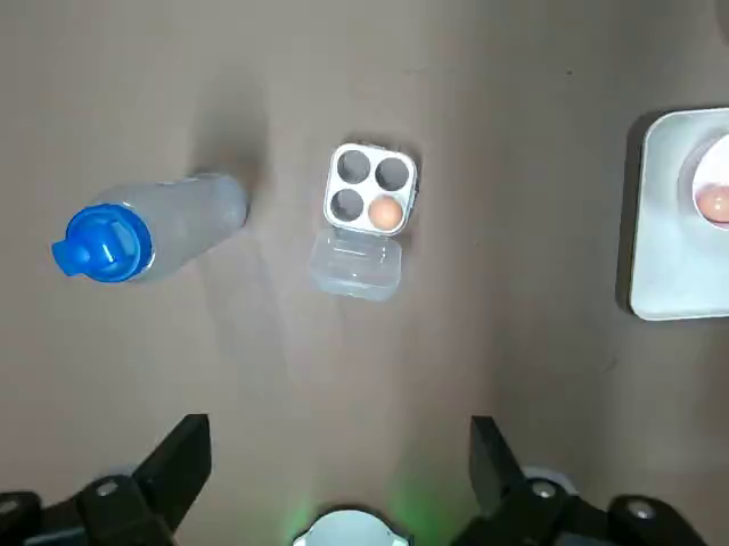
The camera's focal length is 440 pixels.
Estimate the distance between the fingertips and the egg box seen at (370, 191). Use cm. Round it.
about 42 cm
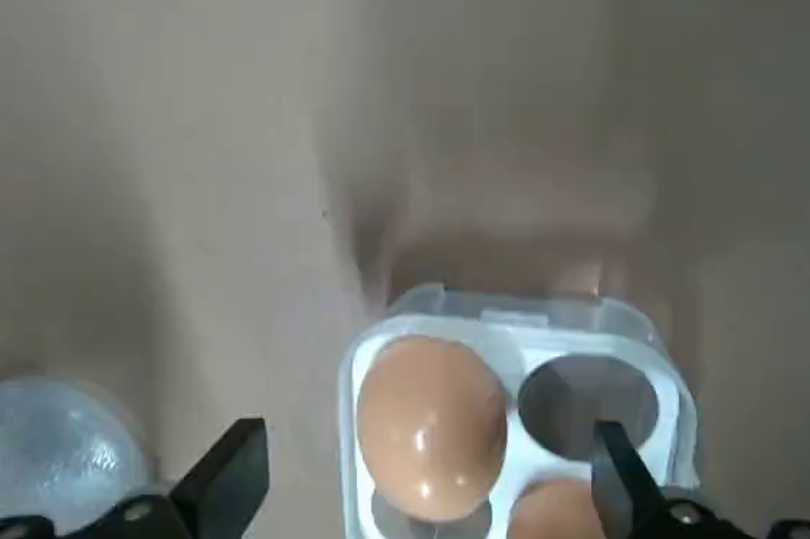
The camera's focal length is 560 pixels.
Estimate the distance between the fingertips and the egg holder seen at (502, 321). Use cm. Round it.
about 4 cm
